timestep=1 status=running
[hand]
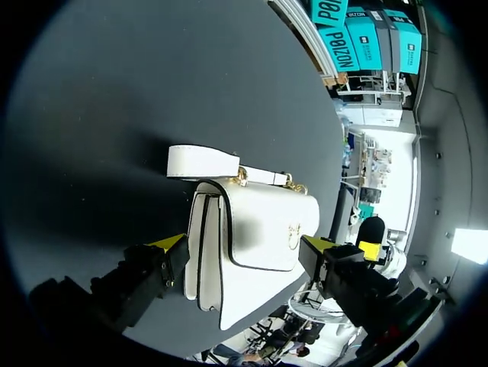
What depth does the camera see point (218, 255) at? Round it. 4in or so.
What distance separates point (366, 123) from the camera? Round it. 129in, roughly.
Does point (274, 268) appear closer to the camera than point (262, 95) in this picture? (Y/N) Y
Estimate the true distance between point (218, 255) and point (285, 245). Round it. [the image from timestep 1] About 3in, straight-line.
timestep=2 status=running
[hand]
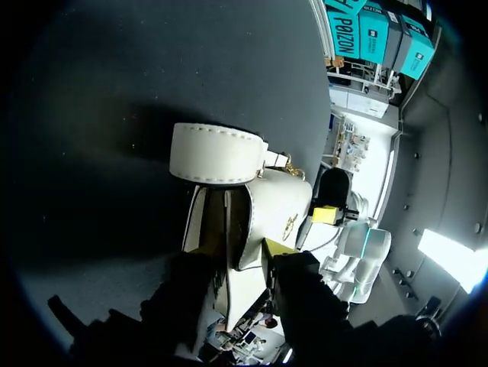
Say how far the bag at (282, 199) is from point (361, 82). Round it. About 168in.
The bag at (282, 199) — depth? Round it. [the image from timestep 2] It's about 5in away.
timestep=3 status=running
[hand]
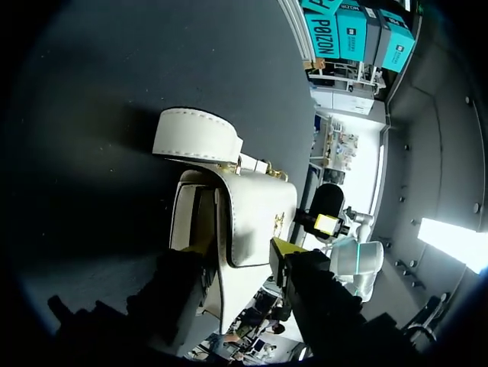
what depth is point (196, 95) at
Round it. Roughly 4in.
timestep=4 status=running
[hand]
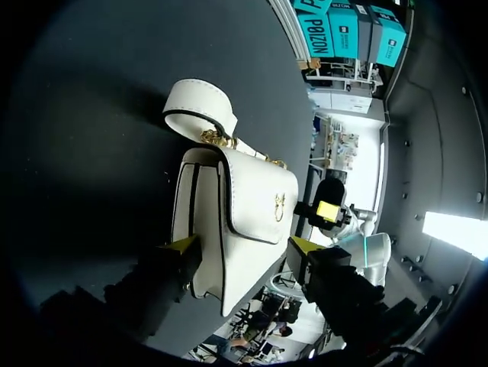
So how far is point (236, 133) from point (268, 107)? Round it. About 4in, straight-line.
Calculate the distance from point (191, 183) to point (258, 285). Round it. Close to 16in.
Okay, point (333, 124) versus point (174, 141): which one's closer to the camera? Point (174, 141).
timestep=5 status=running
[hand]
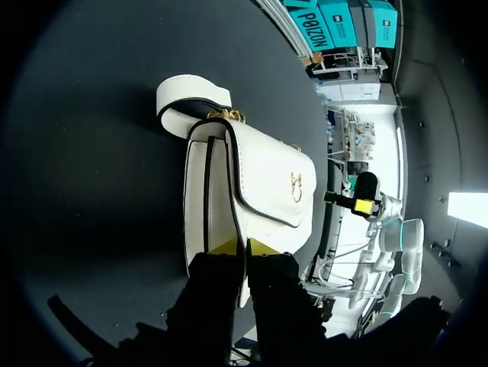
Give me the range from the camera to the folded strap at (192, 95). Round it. Depth: 4in.
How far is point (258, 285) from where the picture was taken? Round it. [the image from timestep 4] 15in.
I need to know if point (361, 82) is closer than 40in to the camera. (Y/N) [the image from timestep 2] N
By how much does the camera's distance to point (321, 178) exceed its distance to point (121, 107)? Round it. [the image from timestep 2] Just about 11in.
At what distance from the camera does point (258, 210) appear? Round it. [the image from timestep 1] Roughly 5in from the viewpoint.
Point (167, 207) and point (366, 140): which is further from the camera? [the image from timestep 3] Point (366, 140) is farther.
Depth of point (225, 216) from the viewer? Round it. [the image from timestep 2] The depth is 4in.
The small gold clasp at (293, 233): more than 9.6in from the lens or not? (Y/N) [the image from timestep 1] N
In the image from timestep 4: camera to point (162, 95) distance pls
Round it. The camera is 4in from point (162, 95).
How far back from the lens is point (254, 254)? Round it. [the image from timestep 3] About 5in.
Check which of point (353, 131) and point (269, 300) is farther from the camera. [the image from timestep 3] The farther one is point (353, 131).
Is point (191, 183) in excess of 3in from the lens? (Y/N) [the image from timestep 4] Y
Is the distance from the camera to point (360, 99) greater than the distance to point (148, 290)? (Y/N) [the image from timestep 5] Y
